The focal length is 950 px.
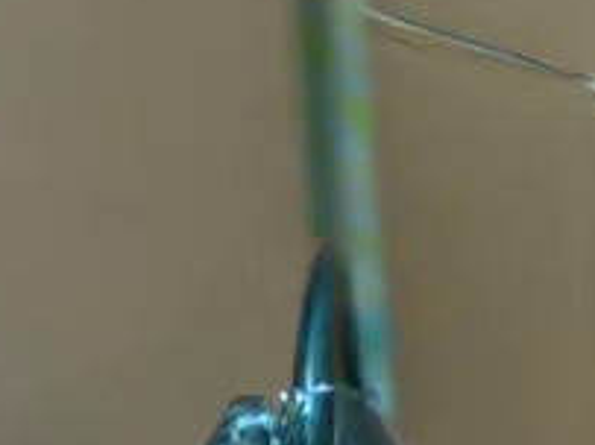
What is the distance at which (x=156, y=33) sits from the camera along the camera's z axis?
19.92 inches

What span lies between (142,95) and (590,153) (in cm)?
27.5

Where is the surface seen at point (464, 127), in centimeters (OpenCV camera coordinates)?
(11.6, -6.7, 65.4)

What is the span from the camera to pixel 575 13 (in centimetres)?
55.0

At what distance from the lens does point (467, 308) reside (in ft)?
2.379

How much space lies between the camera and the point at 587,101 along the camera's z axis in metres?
0.566

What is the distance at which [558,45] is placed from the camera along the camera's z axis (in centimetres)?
56.8

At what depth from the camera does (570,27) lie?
557 mm

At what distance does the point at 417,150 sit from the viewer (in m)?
0.698

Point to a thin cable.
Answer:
[332,21]

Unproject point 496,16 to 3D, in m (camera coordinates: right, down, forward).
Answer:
(0.128, -0.133, 0.596)

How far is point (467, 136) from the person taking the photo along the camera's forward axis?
656mm
